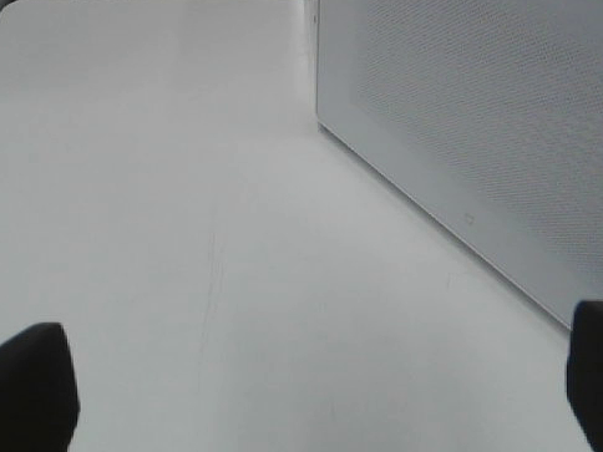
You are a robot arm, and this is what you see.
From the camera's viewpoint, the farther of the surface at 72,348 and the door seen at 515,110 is the surface at 72,348.
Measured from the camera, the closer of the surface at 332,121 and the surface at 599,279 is the surface at 599,279.
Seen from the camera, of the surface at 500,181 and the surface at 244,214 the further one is the surface at 244,214.
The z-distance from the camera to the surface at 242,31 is 63.4 centimetres.
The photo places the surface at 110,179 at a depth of 50.2 centimetres.
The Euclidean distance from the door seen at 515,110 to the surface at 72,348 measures 30.9 centimetres.
